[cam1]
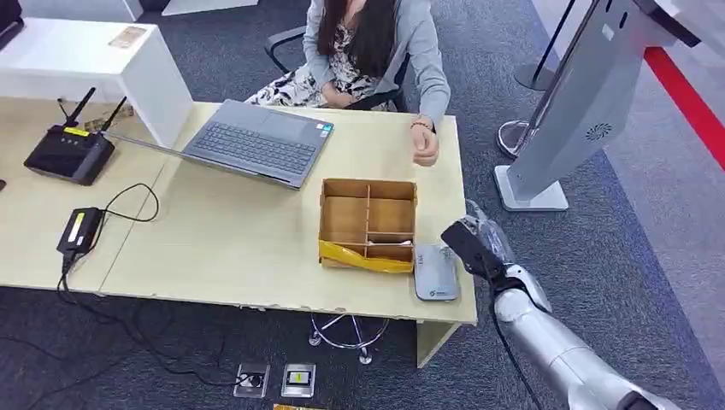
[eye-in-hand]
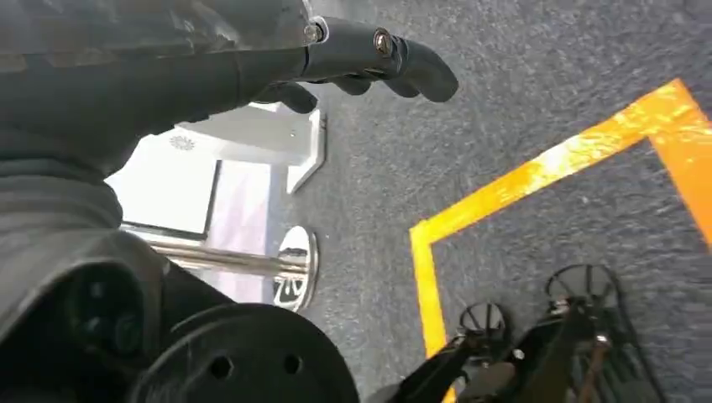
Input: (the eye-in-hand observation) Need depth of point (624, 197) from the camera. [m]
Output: about 0.524 m
